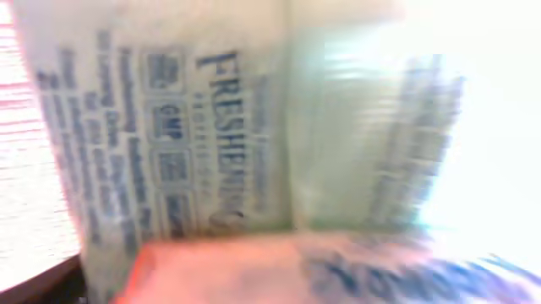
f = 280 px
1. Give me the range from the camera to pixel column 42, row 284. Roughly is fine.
6 centimetres
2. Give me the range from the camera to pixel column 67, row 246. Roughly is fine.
13 centimetres
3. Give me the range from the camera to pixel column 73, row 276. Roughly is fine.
7 centimetres
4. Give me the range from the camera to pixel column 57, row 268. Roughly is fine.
7 centimetres
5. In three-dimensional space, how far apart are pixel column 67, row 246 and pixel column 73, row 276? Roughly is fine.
8 centimetres
